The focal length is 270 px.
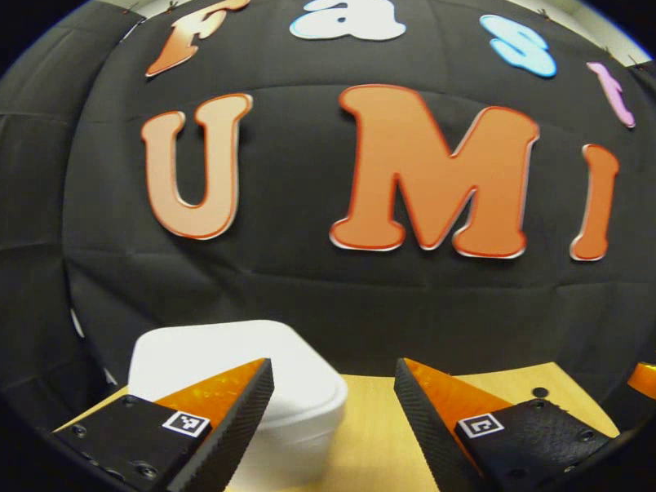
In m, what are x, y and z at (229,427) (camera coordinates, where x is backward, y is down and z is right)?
(-0.069, 0.076, -0.037)

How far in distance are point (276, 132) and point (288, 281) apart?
31.1 cm

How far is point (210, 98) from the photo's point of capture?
1.345 ft

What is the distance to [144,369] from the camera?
0.652 feet

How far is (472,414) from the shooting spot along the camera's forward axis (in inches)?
2.70

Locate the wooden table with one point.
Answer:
(375,449)

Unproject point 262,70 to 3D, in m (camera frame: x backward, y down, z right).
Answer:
(-0.386, -0.385, -0.130)

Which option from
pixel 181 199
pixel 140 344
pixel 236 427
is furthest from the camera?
pixel 181 199

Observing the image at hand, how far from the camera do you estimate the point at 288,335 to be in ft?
1.083

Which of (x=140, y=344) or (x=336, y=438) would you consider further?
(x=336, y=438)

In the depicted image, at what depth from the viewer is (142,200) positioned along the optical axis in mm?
504

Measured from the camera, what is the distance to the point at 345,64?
366 millimetres

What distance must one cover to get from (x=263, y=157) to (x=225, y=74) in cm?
24.7

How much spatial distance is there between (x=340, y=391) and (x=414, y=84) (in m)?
0.522

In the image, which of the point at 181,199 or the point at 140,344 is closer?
the point at 140,344

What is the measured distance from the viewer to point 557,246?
37.9cm

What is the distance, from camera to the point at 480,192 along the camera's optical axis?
0.380m

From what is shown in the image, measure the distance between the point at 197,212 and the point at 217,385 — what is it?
1.453 ft
